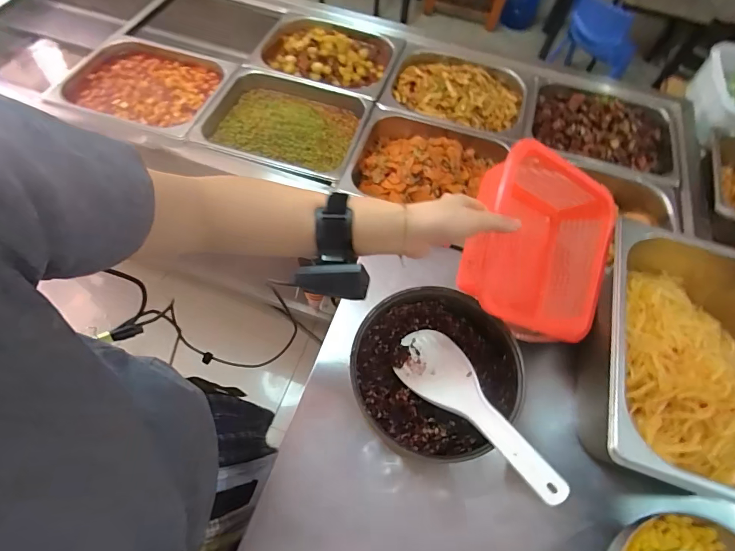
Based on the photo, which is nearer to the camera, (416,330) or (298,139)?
(416,330)

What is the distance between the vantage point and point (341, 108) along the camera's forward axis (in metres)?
0.883

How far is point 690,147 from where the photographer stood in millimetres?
904

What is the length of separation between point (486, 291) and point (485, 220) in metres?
0.118

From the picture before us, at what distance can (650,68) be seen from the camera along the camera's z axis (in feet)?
7.146

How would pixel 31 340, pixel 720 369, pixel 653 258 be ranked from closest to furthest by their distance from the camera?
1. pixel 31 340
2. pixel 720 369
3. pixel 653 258

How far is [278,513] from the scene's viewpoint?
0.476 m

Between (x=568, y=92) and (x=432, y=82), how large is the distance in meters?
0.322

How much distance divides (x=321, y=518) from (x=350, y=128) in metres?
0.734

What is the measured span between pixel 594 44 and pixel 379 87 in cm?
159.5

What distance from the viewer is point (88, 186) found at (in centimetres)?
21.2

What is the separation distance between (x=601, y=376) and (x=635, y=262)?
7.24 inches

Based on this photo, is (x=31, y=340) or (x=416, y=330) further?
(x=416, y=330)

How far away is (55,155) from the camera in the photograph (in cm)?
19.3

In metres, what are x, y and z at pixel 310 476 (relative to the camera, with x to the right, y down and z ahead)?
(-0.072, 0.256, 0.502)

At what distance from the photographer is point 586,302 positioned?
0.526 metres

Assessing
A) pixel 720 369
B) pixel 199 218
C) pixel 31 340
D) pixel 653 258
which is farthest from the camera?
pixel 653 258

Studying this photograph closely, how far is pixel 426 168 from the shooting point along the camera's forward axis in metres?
0.739

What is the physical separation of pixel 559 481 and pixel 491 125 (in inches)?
29.01

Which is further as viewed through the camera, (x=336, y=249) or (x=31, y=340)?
(x=336, y=249)

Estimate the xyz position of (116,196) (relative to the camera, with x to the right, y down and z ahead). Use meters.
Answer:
(-0.147, -0.046, 0.231)

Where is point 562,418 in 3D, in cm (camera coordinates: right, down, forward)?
(28.1, 20.6, 56.7)

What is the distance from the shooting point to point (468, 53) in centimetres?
97.5
